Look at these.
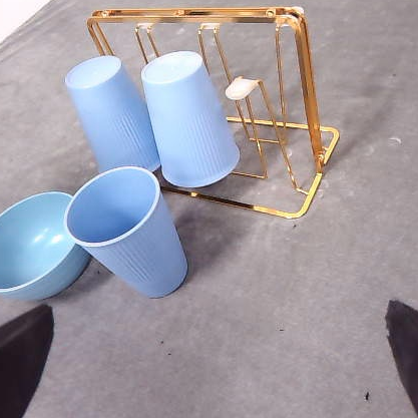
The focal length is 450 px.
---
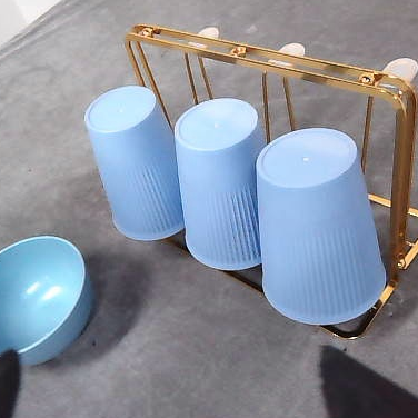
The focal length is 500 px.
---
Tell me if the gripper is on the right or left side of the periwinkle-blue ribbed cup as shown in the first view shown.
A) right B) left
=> A) right
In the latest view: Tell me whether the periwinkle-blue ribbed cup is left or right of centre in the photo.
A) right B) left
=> A) right
